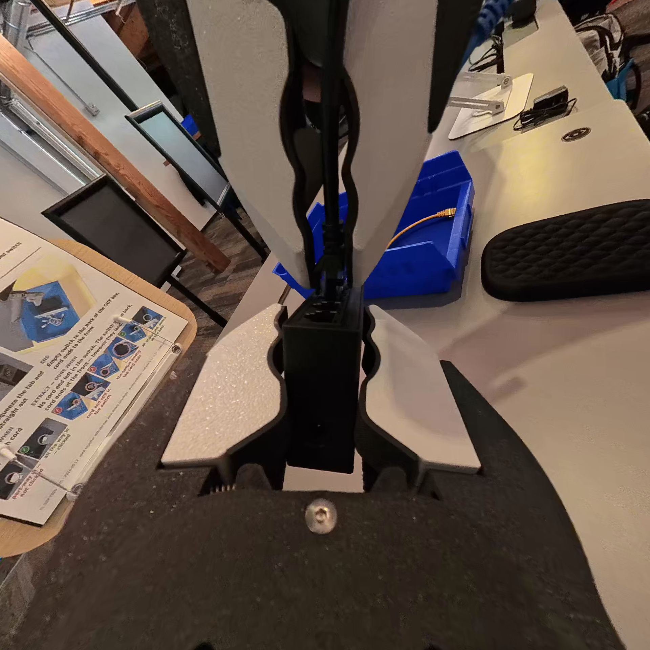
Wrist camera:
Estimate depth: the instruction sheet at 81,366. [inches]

Somewhere near 14.1 in.

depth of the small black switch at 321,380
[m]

0.084 m, roughly.

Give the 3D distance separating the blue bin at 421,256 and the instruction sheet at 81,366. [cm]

Best guess: 46.2 cm.

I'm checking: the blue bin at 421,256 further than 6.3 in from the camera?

Yes.

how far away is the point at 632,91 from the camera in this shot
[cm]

134.3 cm.

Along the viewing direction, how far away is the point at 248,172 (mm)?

91 mm from the camera.

